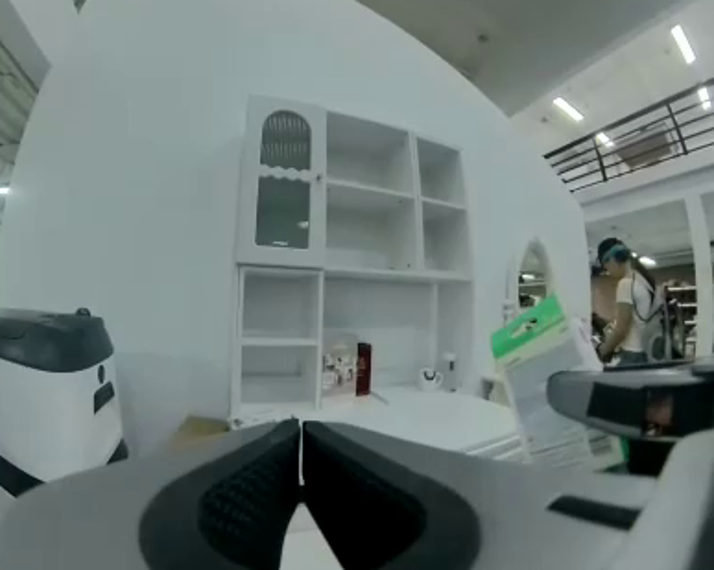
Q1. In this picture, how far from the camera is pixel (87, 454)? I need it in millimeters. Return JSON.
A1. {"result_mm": 432}

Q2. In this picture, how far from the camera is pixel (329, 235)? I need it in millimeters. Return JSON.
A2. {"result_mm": 1269}

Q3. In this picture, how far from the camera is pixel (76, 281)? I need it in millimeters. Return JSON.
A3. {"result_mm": 806}

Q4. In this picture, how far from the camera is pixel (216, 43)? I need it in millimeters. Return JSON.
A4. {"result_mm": 1106}

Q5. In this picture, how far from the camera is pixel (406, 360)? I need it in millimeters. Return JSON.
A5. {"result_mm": 1400}

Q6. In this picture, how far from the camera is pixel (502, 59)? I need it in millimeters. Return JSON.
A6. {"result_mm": 4394}

